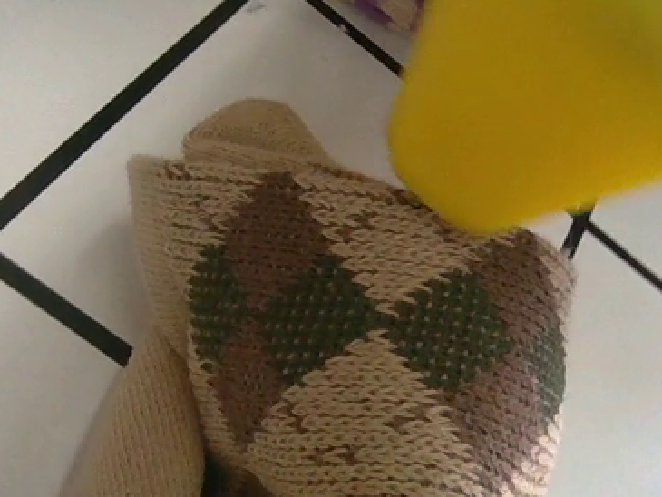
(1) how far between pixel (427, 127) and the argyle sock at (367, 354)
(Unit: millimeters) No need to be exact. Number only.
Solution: 26
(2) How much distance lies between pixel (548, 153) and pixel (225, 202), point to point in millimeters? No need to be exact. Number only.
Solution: 41
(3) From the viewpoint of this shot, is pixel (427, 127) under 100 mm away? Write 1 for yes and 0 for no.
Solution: 1
